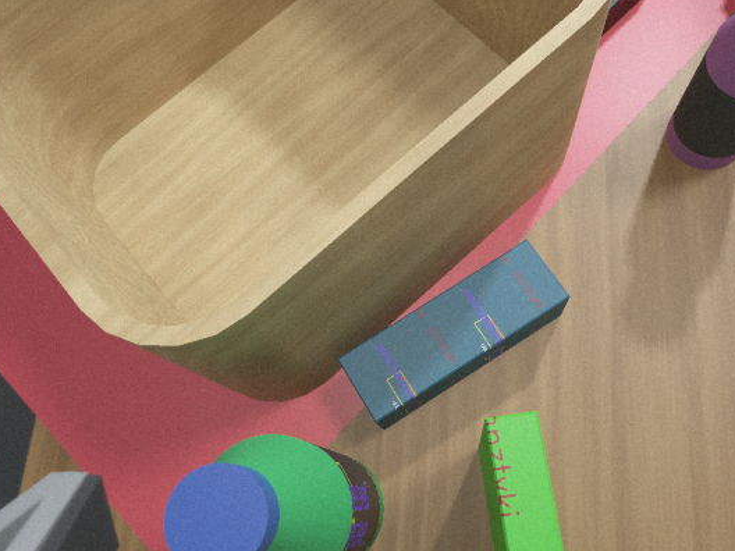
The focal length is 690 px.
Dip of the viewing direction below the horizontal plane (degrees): 70 deg
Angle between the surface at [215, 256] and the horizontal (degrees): 0 deg
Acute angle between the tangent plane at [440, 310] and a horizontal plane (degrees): 0 deg
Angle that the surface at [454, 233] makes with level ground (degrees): 90 deg
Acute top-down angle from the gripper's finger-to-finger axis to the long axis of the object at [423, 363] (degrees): 33 deg
